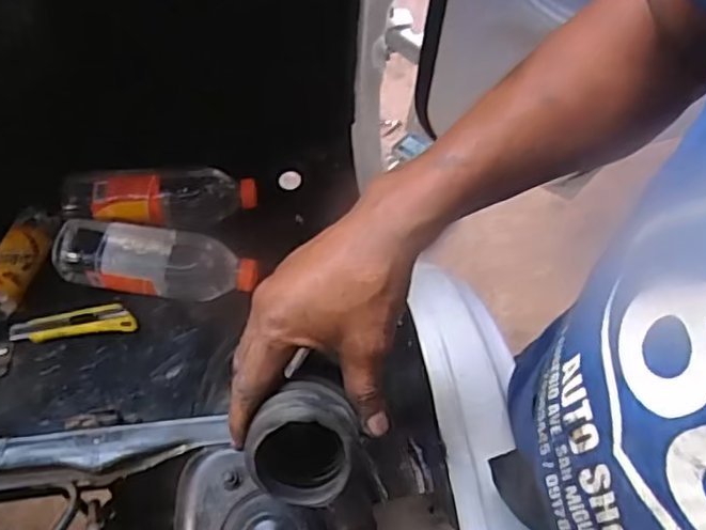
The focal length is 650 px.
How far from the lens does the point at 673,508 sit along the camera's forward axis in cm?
27.3

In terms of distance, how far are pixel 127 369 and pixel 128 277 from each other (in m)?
0.111

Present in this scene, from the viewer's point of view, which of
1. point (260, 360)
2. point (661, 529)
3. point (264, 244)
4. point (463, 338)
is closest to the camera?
point (661, 529)

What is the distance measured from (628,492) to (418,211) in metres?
0.179

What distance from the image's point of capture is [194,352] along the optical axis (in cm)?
78.8

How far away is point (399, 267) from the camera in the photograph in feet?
1.258

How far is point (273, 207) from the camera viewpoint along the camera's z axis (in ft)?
2.887

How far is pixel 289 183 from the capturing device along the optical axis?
92.7 cm

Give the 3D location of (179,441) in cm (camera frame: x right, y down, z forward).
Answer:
(-14.1, 14.3, 52.3)

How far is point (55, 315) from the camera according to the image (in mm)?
783

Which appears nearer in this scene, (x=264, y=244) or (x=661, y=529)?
(x=661, y=529)

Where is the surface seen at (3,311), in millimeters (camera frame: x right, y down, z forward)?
(-429, 57, 780)

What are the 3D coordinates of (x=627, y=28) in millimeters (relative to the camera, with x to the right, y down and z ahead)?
(158, -136, 385)

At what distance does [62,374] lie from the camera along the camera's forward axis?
2.501 feet

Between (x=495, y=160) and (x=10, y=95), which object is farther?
(x=10, y=95)

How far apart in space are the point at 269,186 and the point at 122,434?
44.7 cm

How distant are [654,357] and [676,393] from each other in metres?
0.018

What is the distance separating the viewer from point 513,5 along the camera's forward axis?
0.741 metres

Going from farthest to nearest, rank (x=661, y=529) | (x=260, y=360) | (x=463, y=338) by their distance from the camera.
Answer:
(x=463, y=338)
(x=260, y=360)
(x=661, y=529)

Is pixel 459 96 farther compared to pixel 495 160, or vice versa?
pixel 459 96

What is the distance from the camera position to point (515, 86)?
0.407m

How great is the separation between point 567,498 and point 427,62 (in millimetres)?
628

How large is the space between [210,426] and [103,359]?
1.012ft
